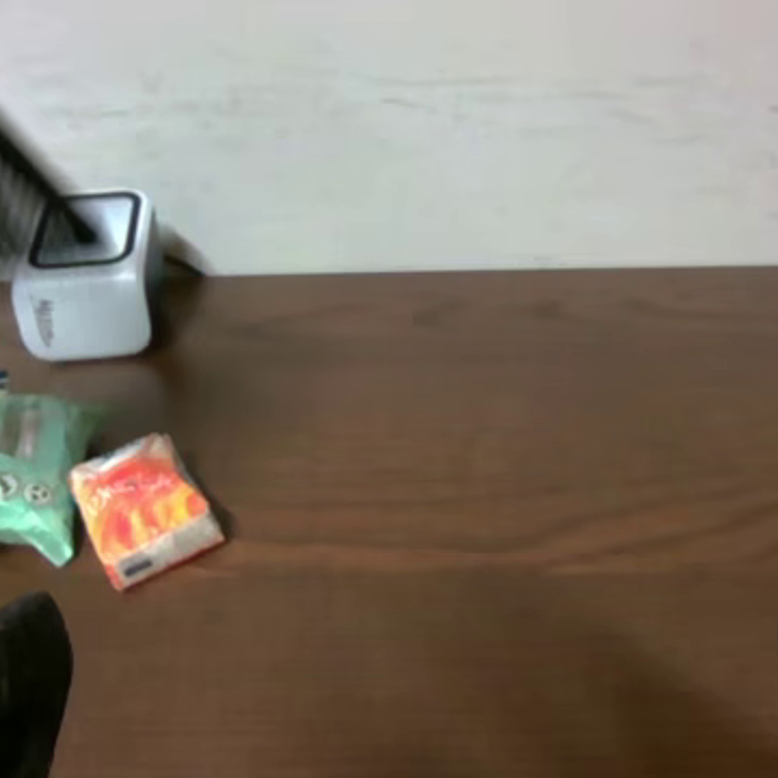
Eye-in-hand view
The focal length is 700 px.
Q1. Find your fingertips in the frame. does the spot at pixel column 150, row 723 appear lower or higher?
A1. lower

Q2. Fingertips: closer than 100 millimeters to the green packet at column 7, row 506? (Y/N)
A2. N

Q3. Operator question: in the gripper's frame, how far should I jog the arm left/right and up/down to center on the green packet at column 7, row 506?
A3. left: 187 millimeters, down: 115 millimeters

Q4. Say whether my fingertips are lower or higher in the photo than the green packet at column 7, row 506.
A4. lower

